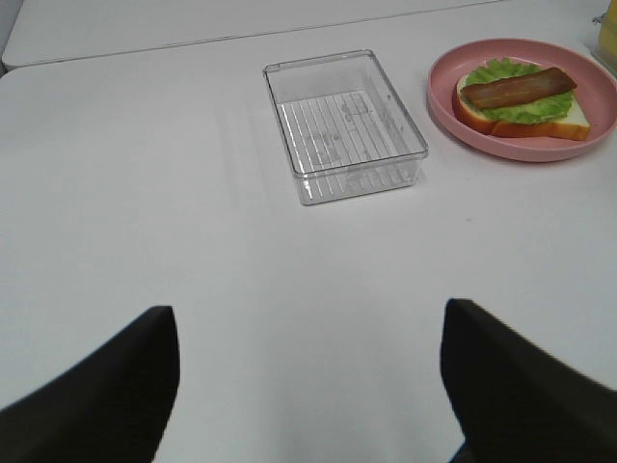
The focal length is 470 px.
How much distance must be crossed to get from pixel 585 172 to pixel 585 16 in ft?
1.122

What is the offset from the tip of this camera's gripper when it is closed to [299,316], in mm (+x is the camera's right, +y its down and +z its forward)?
(-6, 57, 276)

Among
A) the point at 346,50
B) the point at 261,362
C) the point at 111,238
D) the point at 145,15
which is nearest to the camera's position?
the point at 261,362

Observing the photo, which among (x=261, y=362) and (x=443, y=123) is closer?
(x=261, y=362)

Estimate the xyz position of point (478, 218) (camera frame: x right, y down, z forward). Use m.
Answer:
(0.166, 0.008, 0.461)

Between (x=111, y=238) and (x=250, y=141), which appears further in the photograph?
(x=250, y=141)

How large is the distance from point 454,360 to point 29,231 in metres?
0.467

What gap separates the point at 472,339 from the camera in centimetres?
10.1

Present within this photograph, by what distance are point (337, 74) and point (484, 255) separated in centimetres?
28.3

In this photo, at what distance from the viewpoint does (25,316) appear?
0.404 metres

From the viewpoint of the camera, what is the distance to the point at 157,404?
4.14 inches

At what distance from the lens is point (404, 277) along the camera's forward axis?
0.419m

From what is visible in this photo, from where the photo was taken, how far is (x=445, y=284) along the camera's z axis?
16.29 inches

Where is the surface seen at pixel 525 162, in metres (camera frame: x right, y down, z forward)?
(0.233, -0.051, 0.510)

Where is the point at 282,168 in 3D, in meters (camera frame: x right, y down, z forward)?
(-0.026, -0.046, 0.515)

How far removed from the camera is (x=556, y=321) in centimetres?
38.8

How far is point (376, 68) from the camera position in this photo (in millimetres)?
548

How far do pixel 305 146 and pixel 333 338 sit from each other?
23.4 centimetres

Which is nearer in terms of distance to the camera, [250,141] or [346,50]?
[250,141]

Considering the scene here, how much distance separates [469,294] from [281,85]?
328 millimetres

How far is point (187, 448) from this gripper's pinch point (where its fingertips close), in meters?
0.264

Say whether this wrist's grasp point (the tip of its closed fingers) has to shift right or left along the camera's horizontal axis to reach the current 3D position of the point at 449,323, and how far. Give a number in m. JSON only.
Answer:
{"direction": "right", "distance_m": 0.034}

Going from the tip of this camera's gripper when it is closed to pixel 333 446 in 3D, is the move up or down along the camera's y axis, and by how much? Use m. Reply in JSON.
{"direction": "down", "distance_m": 0.131}

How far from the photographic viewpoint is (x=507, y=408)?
88 millimetres

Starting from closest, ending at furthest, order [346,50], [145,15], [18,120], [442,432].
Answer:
[442,432] < [18,120] < [346,50] < [145,15]

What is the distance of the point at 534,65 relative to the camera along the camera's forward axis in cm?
57.6

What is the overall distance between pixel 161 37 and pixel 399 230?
1.552ft
